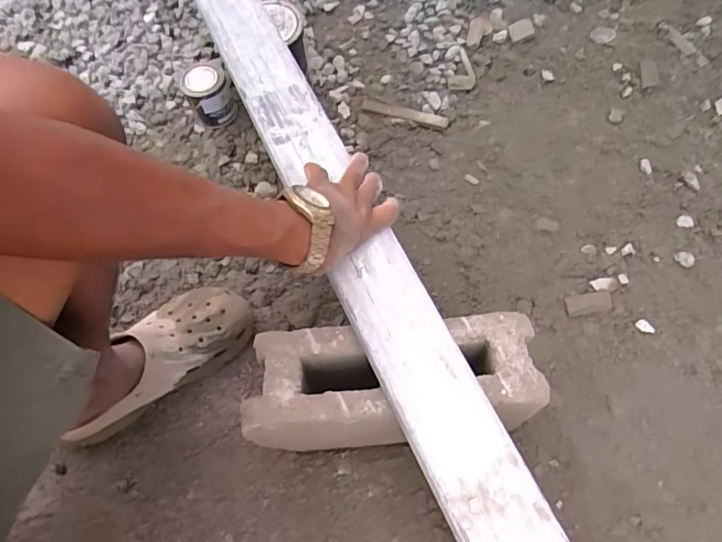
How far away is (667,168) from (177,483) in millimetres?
837

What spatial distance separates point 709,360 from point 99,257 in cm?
70.3

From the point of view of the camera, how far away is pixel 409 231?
81.8cm

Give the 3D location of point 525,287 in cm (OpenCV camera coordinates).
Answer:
(24.1, 2.4, 76.3)

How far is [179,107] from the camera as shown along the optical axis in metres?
0.920

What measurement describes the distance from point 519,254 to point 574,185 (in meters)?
0.162

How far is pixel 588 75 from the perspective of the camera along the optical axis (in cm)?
91.7

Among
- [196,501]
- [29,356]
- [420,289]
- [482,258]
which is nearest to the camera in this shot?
[29,356]

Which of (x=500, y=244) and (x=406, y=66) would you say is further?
(x=406, y=66)

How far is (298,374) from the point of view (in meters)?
0.522

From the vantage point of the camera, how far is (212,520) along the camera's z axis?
2.068 feet

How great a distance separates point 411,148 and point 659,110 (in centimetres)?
41.1

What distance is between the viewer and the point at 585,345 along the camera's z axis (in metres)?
0.708

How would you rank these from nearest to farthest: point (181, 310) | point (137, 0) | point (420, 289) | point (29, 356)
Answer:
1. point (29, 356)
2. point (420, 289)
3. point (181, 310)
4. point (137, 0)

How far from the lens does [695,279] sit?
0.724m

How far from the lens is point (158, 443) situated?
674 mm

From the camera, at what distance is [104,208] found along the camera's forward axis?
0.305m

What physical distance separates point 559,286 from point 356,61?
53.3 centimetres

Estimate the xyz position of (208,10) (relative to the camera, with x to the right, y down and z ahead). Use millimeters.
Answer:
(-209, -356, 715)

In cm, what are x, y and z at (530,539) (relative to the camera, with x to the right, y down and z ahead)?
(13.5, 21.3, 41.6)

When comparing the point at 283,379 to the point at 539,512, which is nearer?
the point at 539,512

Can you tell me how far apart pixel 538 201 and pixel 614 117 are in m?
0.208

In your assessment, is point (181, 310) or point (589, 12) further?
point (589, 12)
